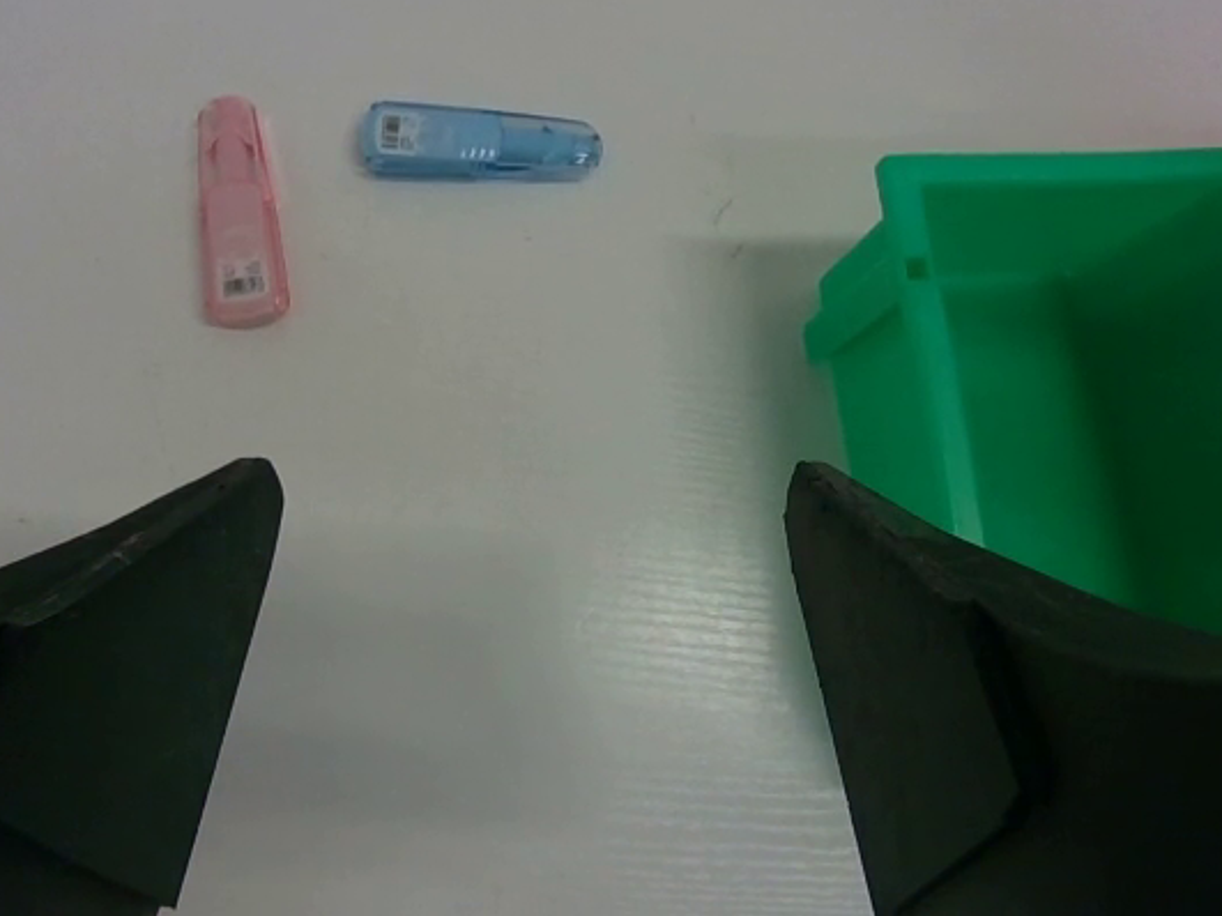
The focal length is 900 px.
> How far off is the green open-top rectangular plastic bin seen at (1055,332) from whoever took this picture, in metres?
0.325 metres
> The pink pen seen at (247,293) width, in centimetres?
2.4 centimetres
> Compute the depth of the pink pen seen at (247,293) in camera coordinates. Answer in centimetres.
29.3 centimetres
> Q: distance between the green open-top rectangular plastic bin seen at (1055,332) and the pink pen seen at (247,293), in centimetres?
28.4 centimetres
